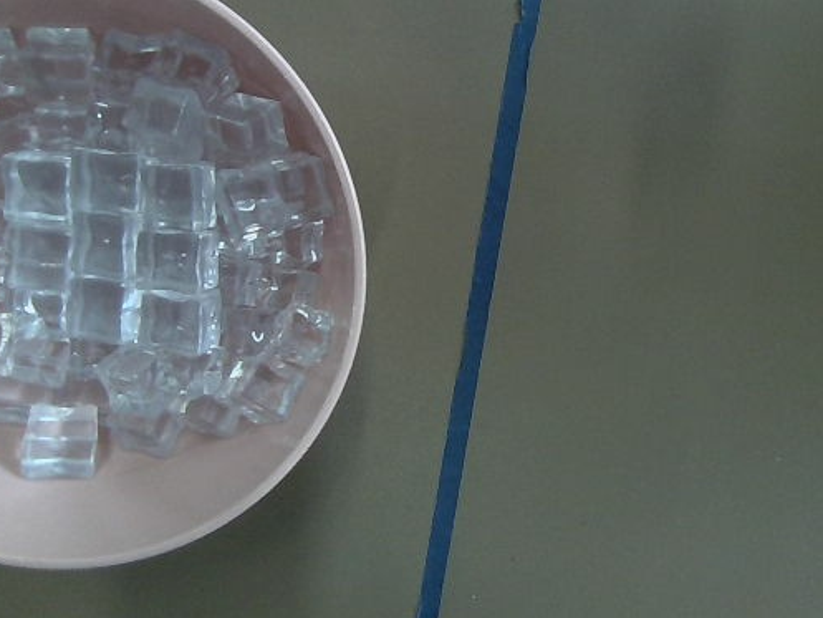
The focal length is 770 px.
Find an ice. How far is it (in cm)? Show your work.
Pixel: (60, 441)
Opposite edges: (24, 440), (96, 440)
Size in the image = 96 − 24 = 72 px
Physical size ≈ 2.6 cm
Depth = focal length × physical size ÷ size in the image = 770 × 2.6 ÷ 72 = 27.8 cm
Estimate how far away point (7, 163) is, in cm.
27.9
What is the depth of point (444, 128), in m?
0.34
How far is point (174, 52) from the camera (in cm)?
28.3
